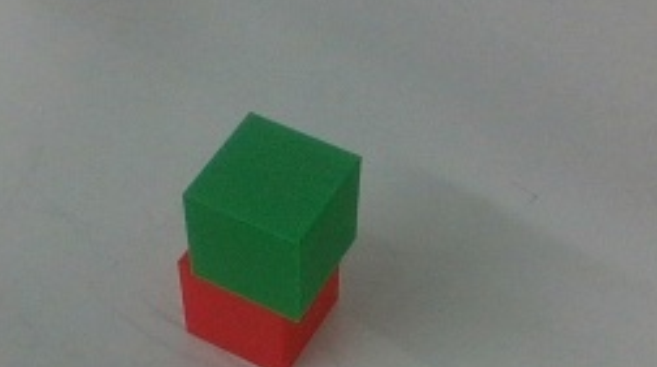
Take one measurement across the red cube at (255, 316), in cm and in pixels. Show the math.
Actual span ~ 5.7 cm
Edge pixels: (186, 310), (319, 323)
Span in the image = sqrt((319 - 186)**2 + (323 - 310)**2) = 134 px
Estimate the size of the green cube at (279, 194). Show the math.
Actual span ~ 6.7 cm
Edge pixels: (235, 290), (306, 136)
Span in the image = sqrt((306 - 235)**2 + (290 - 136)**2) = 170 px
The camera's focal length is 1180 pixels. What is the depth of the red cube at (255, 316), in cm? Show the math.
Depth = focal length * actual span / span in the image = 1180 * 5.7 / 134 = 50.2 cm
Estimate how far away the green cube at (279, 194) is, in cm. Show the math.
Depth = focal length * actual span / span in the image = 1180 * 6.7 / 170 = 46.5 cm
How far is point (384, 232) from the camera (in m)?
0.557
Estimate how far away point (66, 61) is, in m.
0.630
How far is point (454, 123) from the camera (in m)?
0.600
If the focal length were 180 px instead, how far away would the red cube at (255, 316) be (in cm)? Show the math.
Depth = focal length * actual span / span in the image = 180 * 5.7 / 134 = 7.7 cm
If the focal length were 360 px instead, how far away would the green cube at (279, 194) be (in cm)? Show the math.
Depth = focal length * actual span / span in the image = 360 * 6.7 / 170 = 14.2 cm
